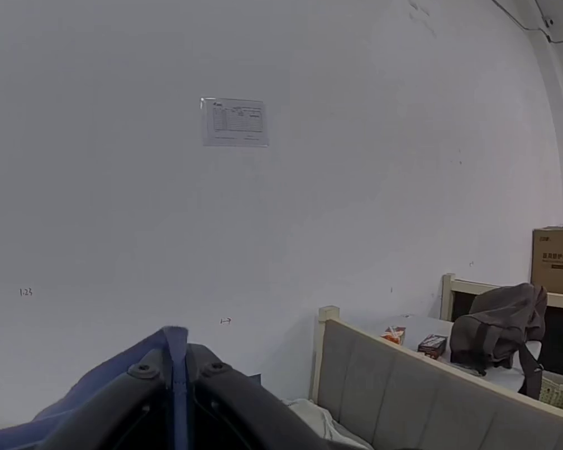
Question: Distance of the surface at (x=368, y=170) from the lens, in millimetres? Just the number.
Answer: 1255

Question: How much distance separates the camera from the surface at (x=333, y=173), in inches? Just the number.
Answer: 46.0

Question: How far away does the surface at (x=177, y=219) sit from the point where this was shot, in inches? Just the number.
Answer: 35.3

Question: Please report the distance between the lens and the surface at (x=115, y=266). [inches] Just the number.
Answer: 31.9

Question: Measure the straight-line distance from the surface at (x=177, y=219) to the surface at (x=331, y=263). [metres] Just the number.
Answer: 0.577

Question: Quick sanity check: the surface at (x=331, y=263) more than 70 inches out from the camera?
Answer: no

